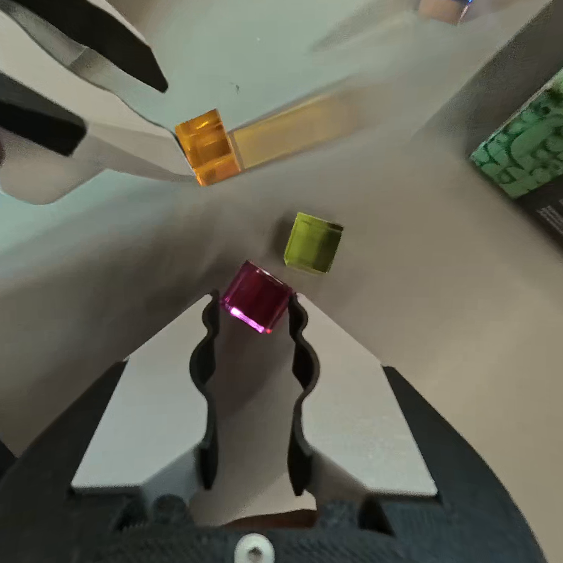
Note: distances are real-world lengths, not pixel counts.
Operator: What's the length of the vector from the point at (499, 440) to the point at (308, 100)?
Robot: 217 mm
Operator: Depth reading at the point at (472, 378)?
Robot: 186 mm
Operator: In terms of distance from the camera, does the point at (113, 117) exceed the point at (354, 67)?
Robot: nope
Operator: Camera-to-point at (499, 440) range?
Robot: 182 mm
Operator: How far away does the point at (308, 100) sit from the point where this was shot?
Robot: 206 mm
Operator: what is distance between the point at (531, 123) and the point at (113, 117)
Robot: 162 mm
Operator: distance camera the point at (531, 123)
Robot: 154 mm
Operator: Tell me the distance between the point at (185, 274) and the point at (472, 378).
Robot: 174 mm
